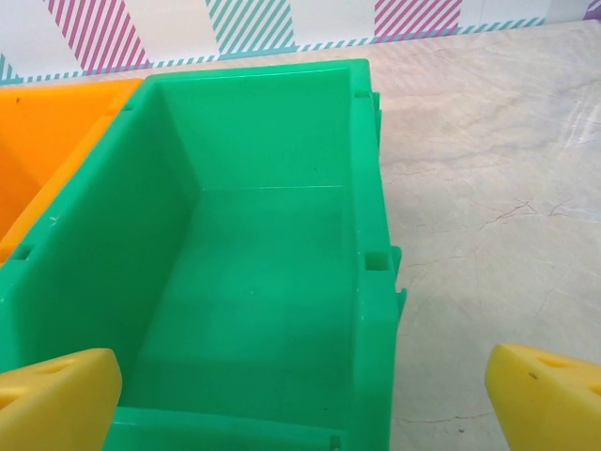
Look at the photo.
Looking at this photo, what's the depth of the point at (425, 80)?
approximately 31.2 cm
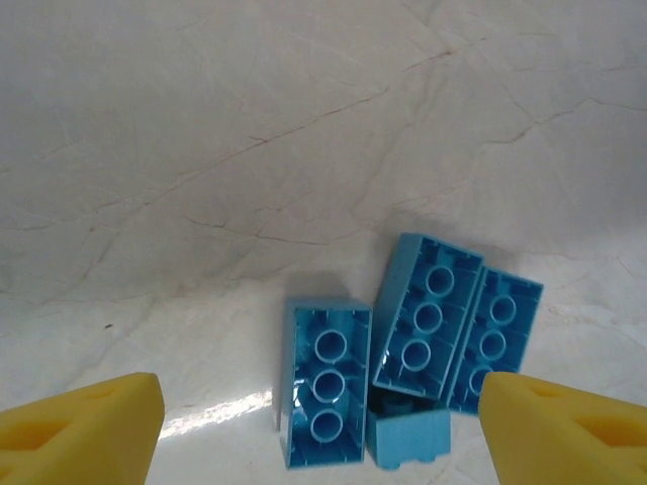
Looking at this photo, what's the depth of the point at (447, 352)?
approximately 16.5 cm
